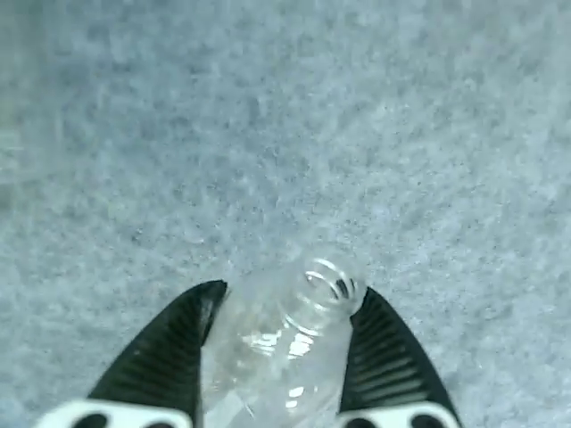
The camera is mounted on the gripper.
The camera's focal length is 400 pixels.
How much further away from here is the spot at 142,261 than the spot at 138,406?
Approx. 0.090 metres
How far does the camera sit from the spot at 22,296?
Approx. 0.172 metres
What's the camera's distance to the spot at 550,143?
Approx. 0.148 metres
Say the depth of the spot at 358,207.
Approx. 0.157 metres
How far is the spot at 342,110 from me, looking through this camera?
Approx. 0.143 metres
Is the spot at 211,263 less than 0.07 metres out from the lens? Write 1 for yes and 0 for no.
0
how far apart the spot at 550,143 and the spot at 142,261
Approx. 0.164 metres
